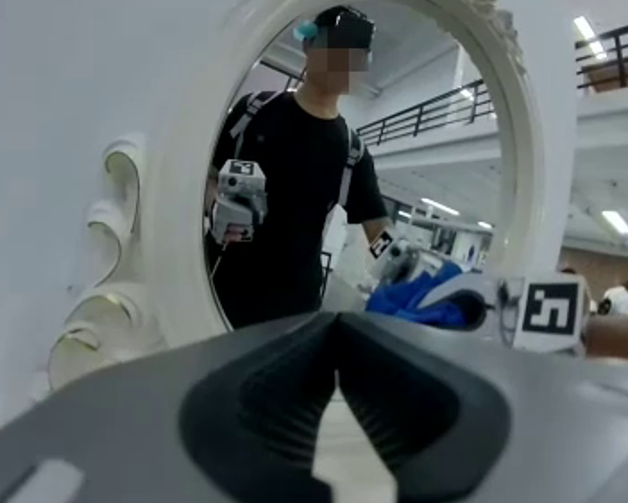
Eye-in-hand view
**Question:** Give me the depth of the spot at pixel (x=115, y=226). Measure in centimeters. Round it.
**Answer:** 20 centimeters

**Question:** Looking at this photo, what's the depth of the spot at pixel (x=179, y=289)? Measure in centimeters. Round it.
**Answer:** 24 centimeters

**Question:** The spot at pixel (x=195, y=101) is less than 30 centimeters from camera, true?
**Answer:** yes

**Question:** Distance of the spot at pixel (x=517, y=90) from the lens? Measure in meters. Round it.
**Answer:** 0.31 meters

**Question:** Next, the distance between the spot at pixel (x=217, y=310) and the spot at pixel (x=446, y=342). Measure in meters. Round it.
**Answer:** 0.24 meters

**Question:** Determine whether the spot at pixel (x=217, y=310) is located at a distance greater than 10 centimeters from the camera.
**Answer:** yes

